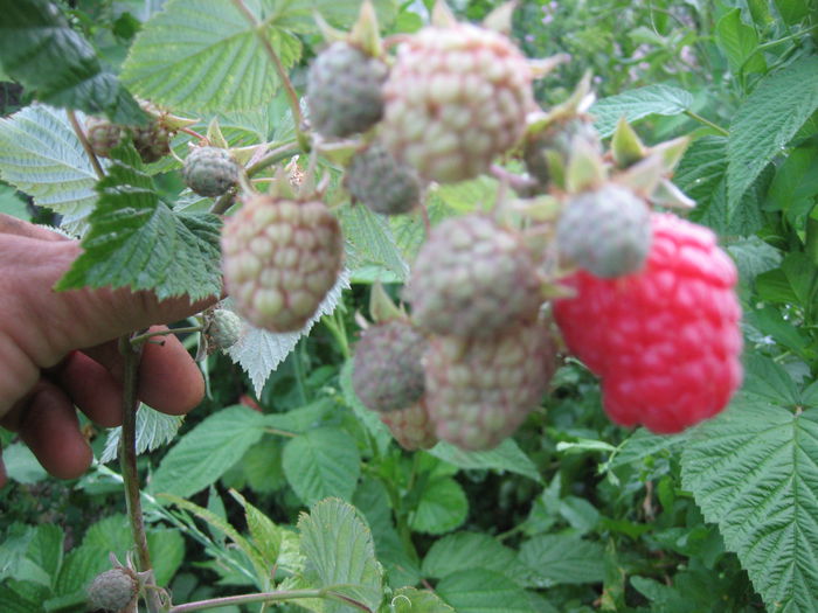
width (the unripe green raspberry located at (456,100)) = 1.7 cm
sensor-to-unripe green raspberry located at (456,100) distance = 12.9 cm
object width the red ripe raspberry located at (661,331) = 2.4 cm
